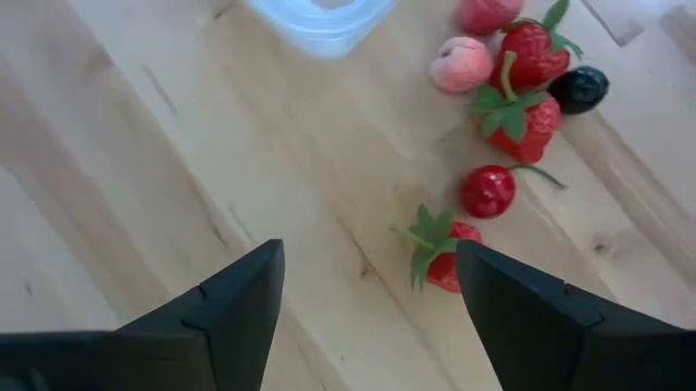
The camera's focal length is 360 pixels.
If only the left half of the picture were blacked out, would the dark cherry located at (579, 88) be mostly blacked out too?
no

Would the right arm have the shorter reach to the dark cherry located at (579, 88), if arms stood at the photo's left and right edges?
yes

